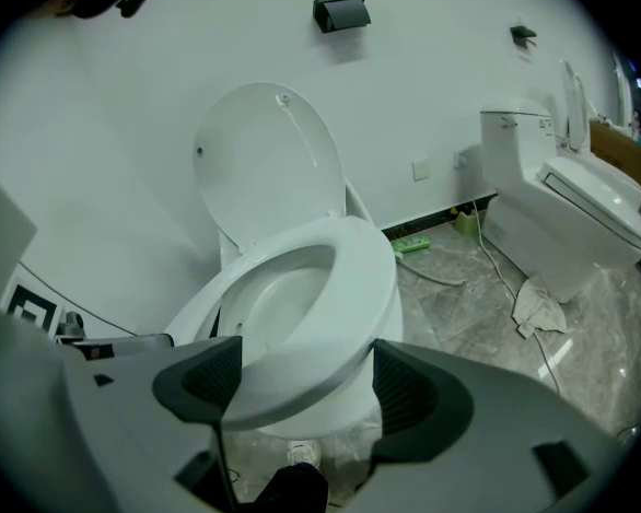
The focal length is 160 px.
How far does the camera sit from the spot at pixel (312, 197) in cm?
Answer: 39.5cm
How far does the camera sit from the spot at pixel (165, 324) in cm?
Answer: 52.4cm
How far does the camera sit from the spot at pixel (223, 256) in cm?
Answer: 42.4cm
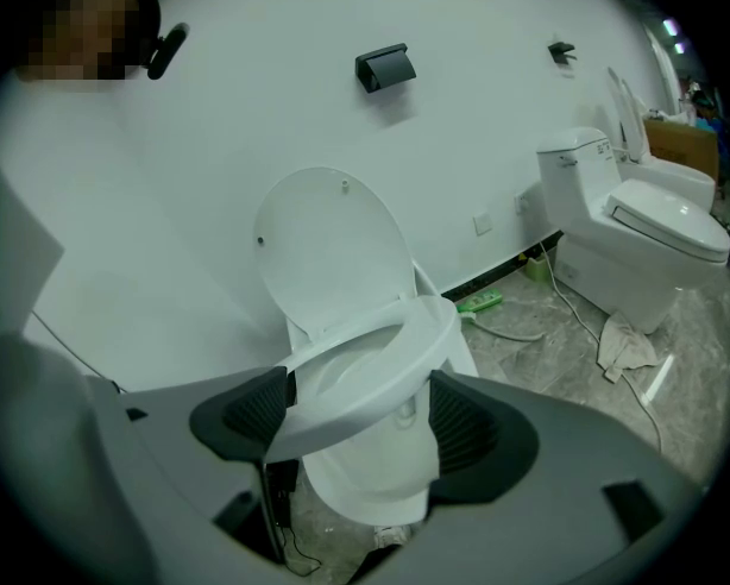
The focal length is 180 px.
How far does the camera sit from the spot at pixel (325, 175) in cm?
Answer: 34.4cm
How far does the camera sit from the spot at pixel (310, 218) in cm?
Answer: 38.5cm
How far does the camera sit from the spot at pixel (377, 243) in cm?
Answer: 39.7cm
